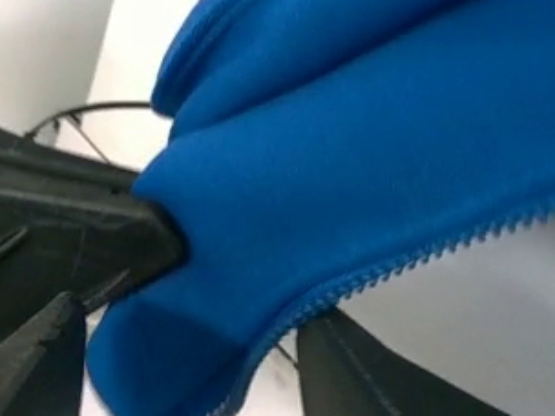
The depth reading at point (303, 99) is 15.2 cm.
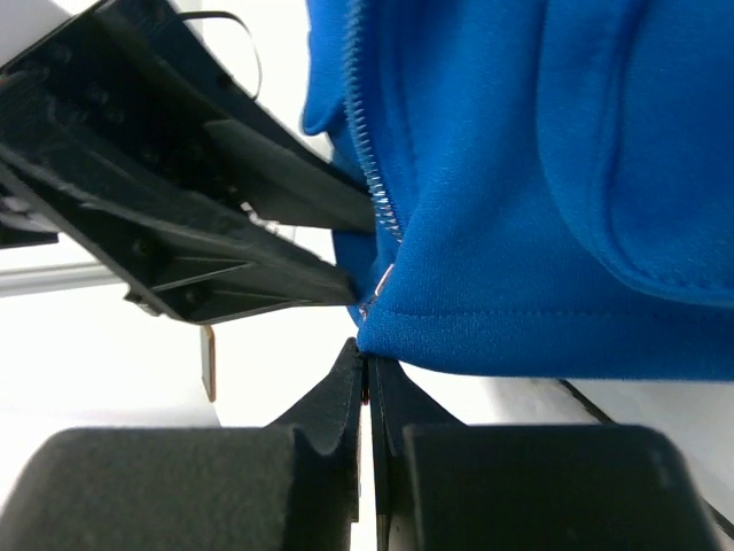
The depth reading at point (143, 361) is 87.7 cm.
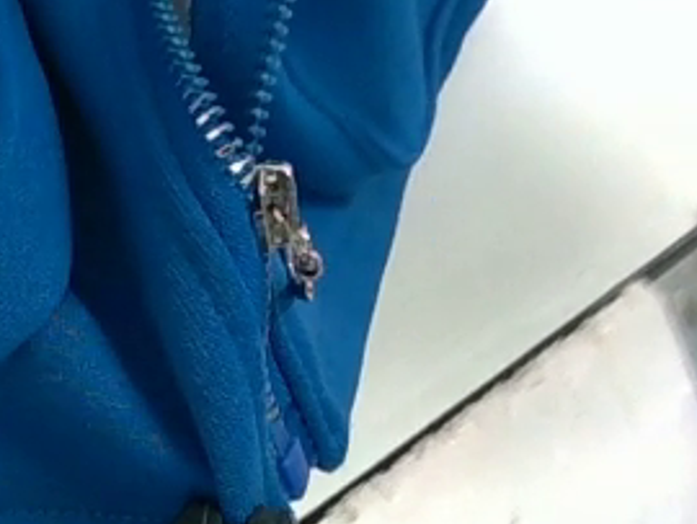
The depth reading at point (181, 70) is 13.0 cm.
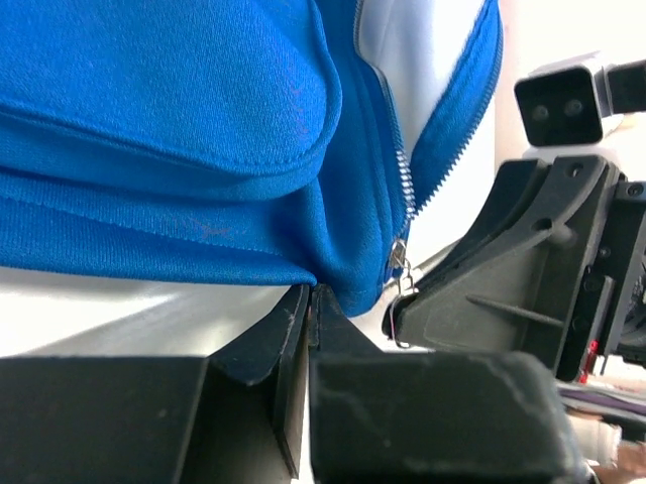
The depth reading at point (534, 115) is 23.5 cm.
